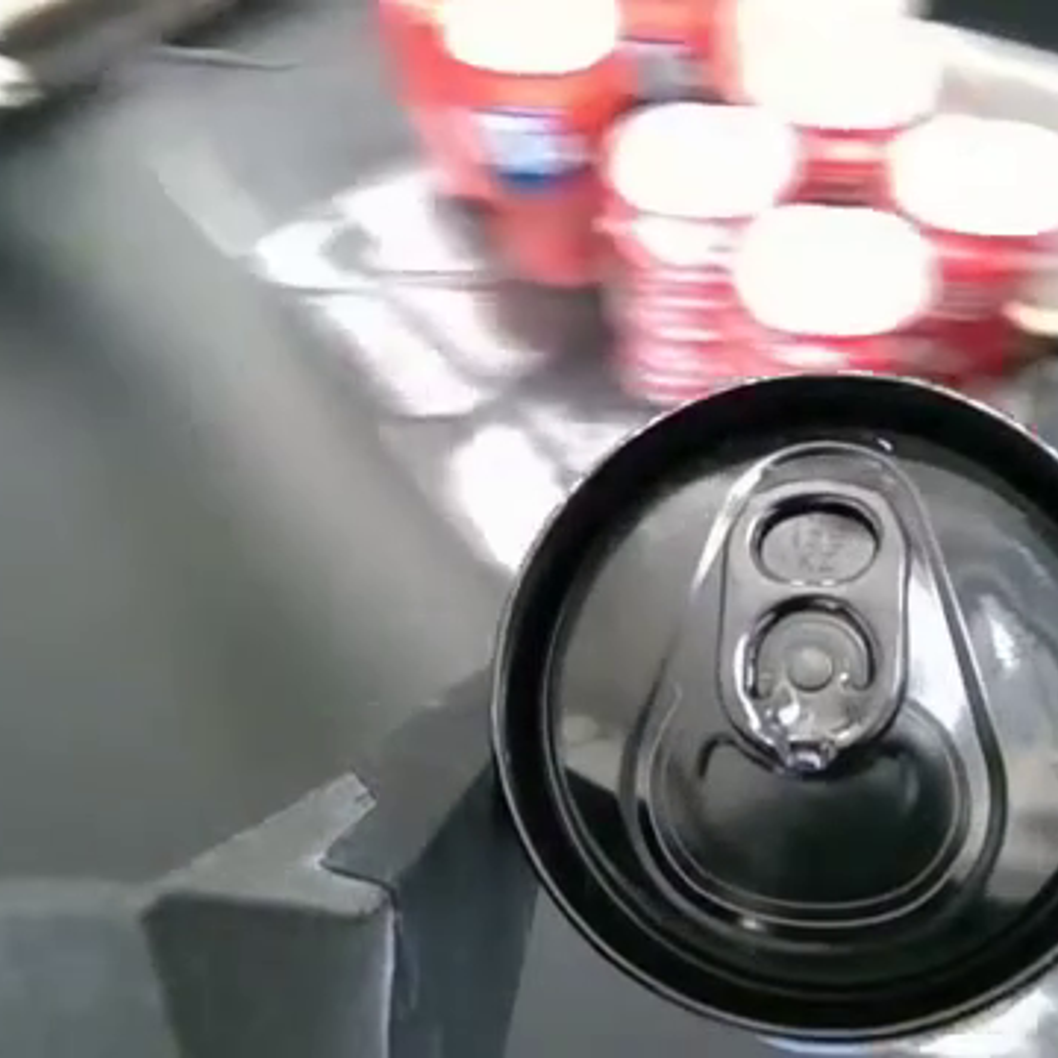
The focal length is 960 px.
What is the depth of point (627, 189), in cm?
34.1
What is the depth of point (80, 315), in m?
0.50
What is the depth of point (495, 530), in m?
0.43
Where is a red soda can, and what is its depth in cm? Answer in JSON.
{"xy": [991, 177], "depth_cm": 33.3}
